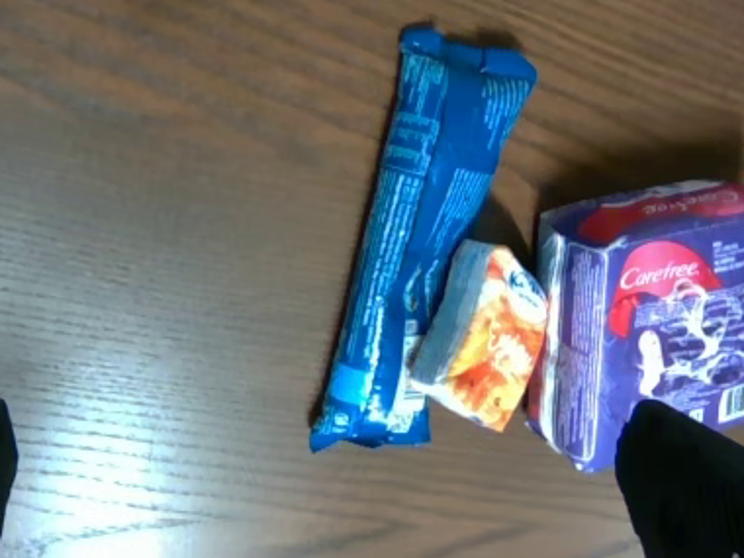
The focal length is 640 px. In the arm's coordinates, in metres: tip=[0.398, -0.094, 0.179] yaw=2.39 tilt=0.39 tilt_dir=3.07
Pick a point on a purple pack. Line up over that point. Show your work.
Purple pack: pixel (666, 259)
Where the gripper would land: (174, 201)
Gap right in the picture: about 0.206 m
Gap up in the picture: about -0.024 m
Picture right, in the arm's axes = (cos(yaw), sin(yaw)) = (cos(2.39), sin(2.39)) = (-0.731, 0.683)
Picture up, in the arm's axes = (-sin(yaw), cos(yaw)) = (-0.683, -0.731)
Move = gap right * picture right + gap up * picture up = 0.206 * (-0.731, 0.683) + (-0.024) * (-0.683, -0.731) = (-0.134, 0.158) m
New position = tip + move = (0.398, -0.094) + (-0.134, 0.158) = (0.264, 0.064) m
Distance to move = sqrt((-0.134)^2 + 0.158^2) = 0.207 m
Lined up already (within 0.02 m)? 0.207 >= 0.02, so no
